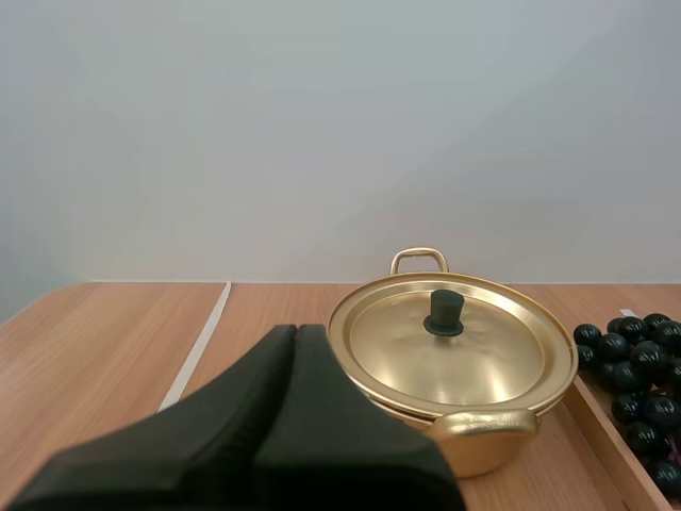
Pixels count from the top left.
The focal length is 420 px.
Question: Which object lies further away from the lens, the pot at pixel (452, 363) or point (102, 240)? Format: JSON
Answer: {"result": "point (102, 240)"}

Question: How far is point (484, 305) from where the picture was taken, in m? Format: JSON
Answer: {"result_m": 0.343}

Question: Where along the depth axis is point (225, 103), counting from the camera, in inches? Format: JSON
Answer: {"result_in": 17.1}

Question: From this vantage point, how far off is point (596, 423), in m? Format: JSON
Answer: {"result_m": 0.287}

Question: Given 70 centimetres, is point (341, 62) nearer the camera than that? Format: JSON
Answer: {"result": true}

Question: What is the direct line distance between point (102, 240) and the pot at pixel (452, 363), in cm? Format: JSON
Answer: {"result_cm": 44.9}

